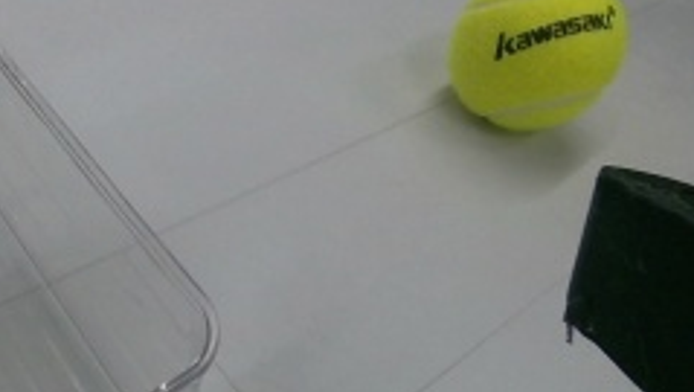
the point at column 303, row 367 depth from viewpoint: 18.0 cm.
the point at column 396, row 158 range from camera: 26.2 cm.
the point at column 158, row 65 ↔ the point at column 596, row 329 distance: 22.1 cm.
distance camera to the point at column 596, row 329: 9.2 cm.
